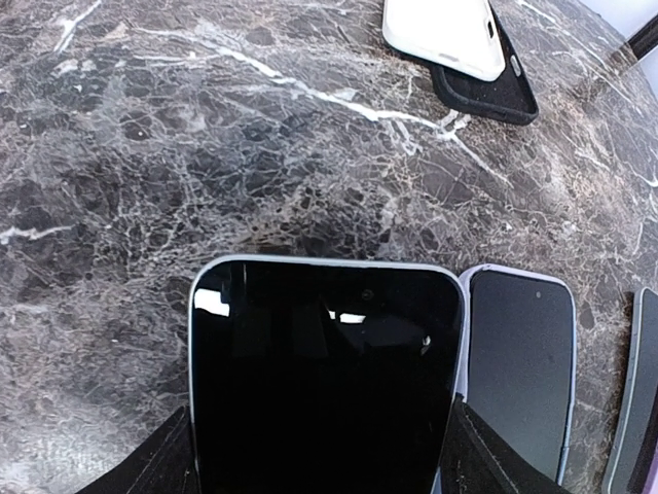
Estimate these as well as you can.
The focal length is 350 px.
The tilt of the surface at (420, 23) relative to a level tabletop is 2°.
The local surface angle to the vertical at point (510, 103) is 83°.
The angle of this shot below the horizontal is 69°.
